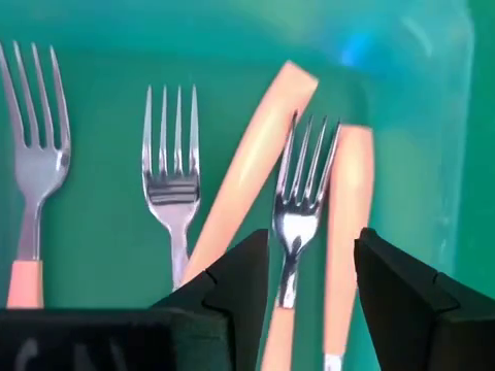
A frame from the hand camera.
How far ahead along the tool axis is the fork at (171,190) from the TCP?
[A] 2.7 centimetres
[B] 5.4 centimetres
B
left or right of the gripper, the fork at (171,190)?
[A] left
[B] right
A
